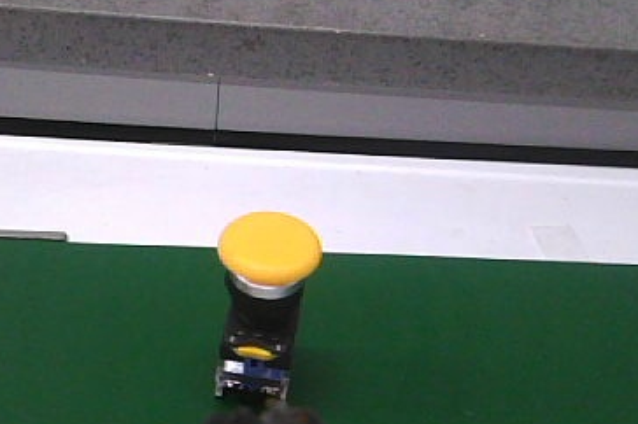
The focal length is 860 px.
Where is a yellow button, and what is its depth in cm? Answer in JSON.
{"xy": [265, 247], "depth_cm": 31.6}
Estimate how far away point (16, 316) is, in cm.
37.9
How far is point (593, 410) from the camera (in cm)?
36.2
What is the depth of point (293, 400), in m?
0.354
